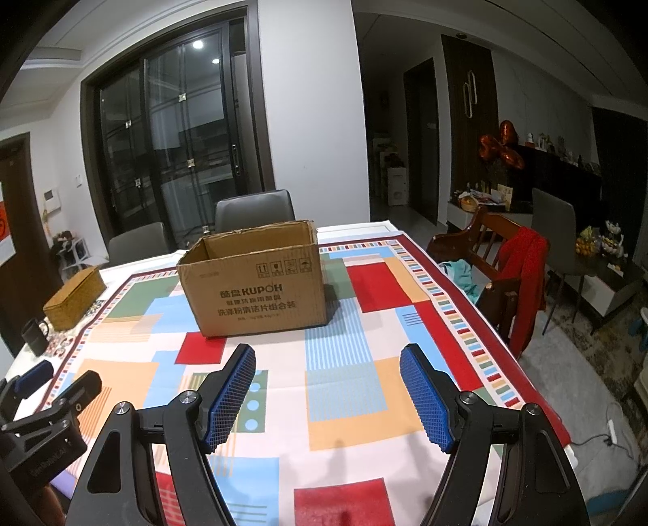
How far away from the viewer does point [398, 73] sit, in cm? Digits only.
265.2

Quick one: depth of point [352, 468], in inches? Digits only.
8.5

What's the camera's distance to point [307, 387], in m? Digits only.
0.325

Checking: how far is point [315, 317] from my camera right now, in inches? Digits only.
16.4

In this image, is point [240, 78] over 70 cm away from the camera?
Yep.

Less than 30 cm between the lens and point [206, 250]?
Nope.

